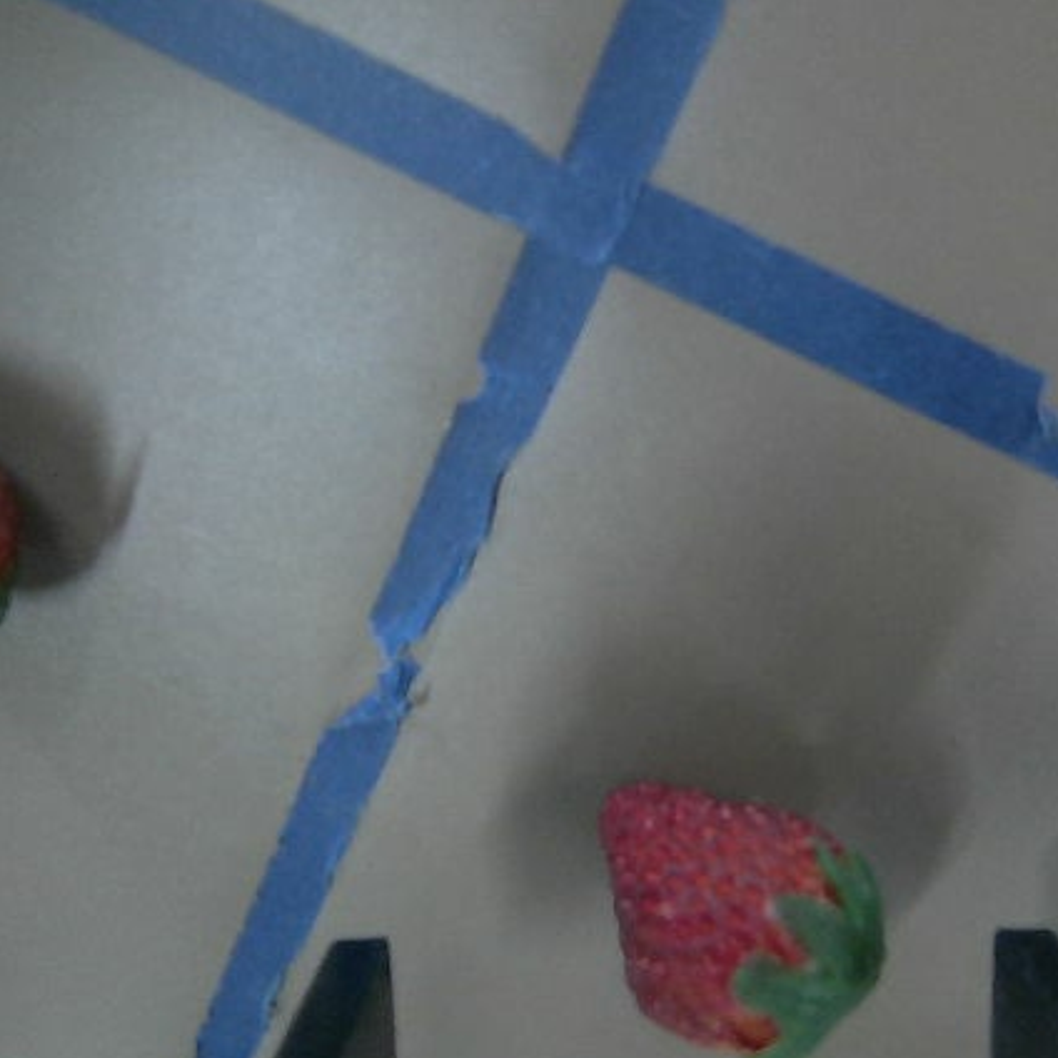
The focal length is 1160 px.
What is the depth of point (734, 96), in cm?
12.1
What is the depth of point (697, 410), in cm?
13.5
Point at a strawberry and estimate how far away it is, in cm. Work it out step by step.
Position in the image: (749, 917)
Opposite edges: (603, 849), (863, 994)
Apparent span = sqrt((863 - 603)^2 + (994 - 849)^2) = 298 px
Actual span ≈ 3.5 cm
Distance from the camera = focal length * actual span / apparent span = 1160 * 3.5 / 298 = 13.6 cm
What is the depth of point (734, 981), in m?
0.130
